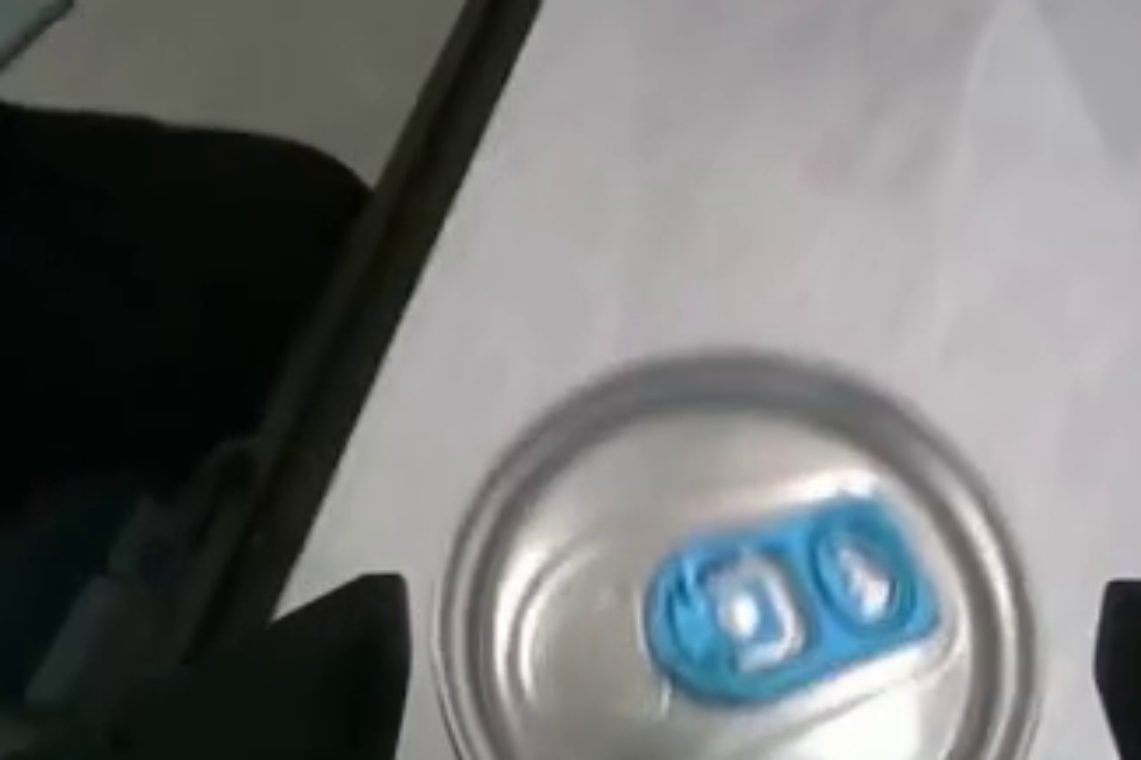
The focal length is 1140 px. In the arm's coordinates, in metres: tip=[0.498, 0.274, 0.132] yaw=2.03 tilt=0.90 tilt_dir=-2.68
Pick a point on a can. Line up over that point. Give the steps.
Can: at (736, 667)
Going straight down, the gripper lands at: (762, 628)
Error right in the image ≈ -0.003 m
Error up in the image ≈ -0.009 m
Image right, in the arm's axes = (cos(yaw), sin(yaw)) = (cos(2.03), sin(2.03)) = (-0.443, 0.896)
Image up, in the arm's axes = (-sin(yaw), cos(yaw)) = (-0.896, -0.443)
Move = error right * image right + error up * image up = -0.003 * (-0.443, 0.896) + (-0.009) * (-0.896, -0.443) = (0.009, 0.001) m
Target = tip + move = (0.498, 0.274) + (0.009, 0.001) = (0.507, 0.275) m
Length of the move = sqrt(0.009^2 + 0.001^2) = 0.009 m
Lined up to begin with (within 0.02 m)? 0.009 < 0.02, so yes
